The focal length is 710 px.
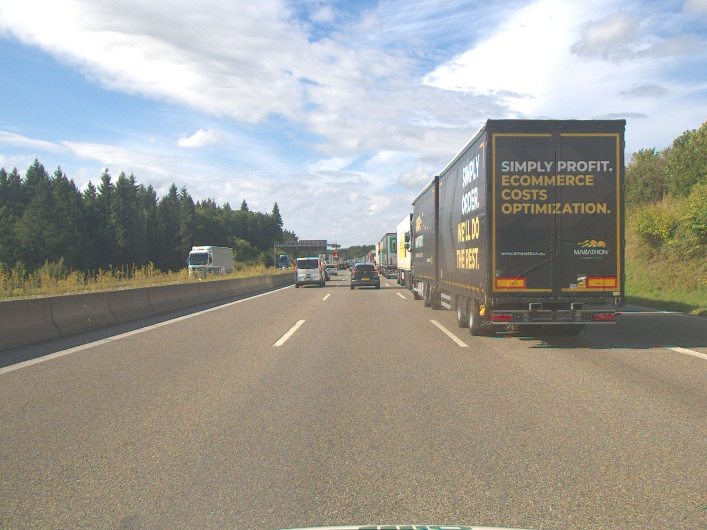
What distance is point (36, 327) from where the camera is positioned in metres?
14.5

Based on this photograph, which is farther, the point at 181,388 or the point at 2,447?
the point at 181,388

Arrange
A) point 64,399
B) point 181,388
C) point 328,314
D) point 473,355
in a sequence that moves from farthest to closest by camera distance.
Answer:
point 328,314 → point 473,355 → point 181,388 → point 64,399

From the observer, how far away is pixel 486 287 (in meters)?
13.3

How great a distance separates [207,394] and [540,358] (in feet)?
19.3

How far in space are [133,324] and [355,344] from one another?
793 centimetres

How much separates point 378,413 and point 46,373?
536 centimetres

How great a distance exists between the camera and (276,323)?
60.7ft

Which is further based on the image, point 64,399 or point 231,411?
point 64,399

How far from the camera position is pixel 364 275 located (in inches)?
1662

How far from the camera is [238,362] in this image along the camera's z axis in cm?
1122

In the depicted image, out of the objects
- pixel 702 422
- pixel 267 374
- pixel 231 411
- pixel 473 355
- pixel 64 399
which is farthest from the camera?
pixel 473 355

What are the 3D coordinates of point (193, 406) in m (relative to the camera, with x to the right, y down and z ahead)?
(-1.74, 1.47, 7.83)

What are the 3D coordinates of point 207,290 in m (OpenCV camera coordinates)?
(-6.25, 1.05, 30.92)

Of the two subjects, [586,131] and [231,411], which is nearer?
[231,411]

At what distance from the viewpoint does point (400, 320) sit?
19169 millimetres

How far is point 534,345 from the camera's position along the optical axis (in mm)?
13104

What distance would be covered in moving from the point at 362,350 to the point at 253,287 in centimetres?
3141

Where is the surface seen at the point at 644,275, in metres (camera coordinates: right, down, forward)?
(14.83, 0.53, 35.80)

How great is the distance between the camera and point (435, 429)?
6.62 metres

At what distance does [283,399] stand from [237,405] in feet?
1.89

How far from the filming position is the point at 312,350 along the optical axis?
508 inches

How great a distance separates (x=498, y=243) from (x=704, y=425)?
21.2ft
